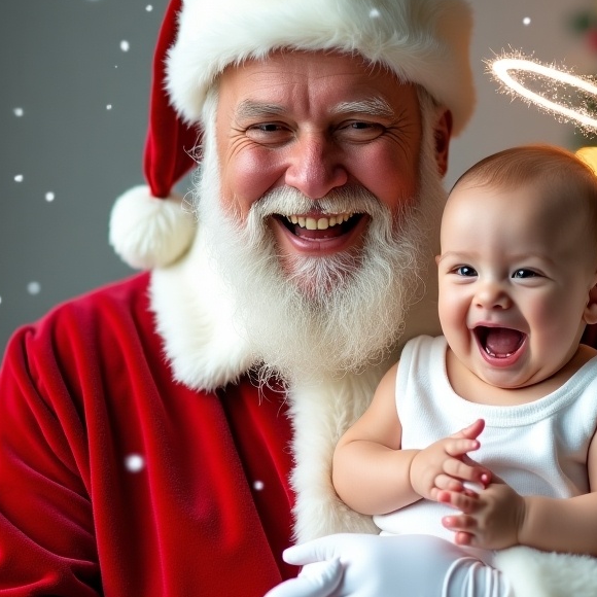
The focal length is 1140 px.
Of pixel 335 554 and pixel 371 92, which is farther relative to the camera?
pixel 371 92

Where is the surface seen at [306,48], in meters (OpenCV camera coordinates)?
(0.01, -0.38, 1.77)

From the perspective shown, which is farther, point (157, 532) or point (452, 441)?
point (157, 532)

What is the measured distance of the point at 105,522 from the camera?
65.3 inches

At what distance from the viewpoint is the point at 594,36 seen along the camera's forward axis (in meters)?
2.95

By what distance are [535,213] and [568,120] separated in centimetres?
44

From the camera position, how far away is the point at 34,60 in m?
3.20

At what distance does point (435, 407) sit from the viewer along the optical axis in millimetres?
1549

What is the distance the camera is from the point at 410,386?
5.22 feet

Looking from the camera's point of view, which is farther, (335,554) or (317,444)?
(317,444)

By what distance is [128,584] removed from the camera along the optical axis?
64.7 inches

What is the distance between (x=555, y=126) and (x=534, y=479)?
208cm

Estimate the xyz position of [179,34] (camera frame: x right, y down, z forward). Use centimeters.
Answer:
(-20, -44, 197)

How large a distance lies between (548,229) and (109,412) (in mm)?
742

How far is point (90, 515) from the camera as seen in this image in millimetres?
1696

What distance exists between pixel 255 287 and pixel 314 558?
501 millimetres

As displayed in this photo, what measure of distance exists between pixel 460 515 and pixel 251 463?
1.62ft

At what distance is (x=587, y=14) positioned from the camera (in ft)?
9.77

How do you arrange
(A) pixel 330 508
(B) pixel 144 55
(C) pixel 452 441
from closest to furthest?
(C) pixel 452 441
(A) pixel 330 508
(B) pixel 144 55

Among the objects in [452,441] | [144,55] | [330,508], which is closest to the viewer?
[452,441]

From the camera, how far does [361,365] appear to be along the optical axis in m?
1.82

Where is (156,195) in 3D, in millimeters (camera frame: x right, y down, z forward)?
(-249, -182, 2069)

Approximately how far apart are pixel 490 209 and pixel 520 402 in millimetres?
257
